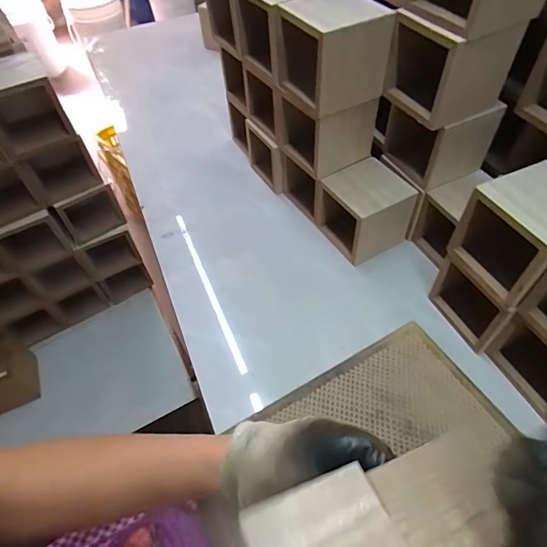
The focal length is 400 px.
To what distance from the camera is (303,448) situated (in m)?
0.294

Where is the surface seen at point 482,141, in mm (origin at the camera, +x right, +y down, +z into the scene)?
(245, -155, 470)

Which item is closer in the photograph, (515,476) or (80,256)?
(515,476)

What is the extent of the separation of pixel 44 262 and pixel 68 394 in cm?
23.5

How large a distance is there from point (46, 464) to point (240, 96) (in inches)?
21.54

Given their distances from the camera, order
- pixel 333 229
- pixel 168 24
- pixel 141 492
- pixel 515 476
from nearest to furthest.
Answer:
pixel 515 476, pixel 141 492, pixel 333 229, pixel 168 24

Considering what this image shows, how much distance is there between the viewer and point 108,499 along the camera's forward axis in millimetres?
318

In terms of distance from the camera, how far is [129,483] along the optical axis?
319mm

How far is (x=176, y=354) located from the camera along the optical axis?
2.427 ft

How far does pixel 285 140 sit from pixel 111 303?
497 millimetres

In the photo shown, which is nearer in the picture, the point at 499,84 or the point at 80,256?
the point at 499,84

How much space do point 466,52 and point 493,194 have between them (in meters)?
0.135

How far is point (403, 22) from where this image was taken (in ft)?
1.325

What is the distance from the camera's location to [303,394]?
42.4 cm

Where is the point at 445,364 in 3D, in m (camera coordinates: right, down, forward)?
(0.188, 0.100, 0.438)

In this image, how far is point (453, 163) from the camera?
47.8 cm

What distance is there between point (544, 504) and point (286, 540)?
0.141m

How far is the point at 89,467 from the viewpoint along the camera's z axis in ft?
1.071

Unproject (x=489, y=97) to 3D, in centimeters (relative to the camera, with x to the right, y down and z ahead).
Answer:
(23.2, -18.9, 42.9)

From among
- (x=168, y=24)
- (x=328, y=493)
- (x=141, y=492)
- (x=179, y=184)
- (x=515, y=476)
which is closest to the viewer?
(x=515, y=476)

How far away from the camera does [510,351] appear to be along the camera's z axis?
45.1 cm

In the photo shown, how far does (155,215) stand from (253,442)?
0.411 m
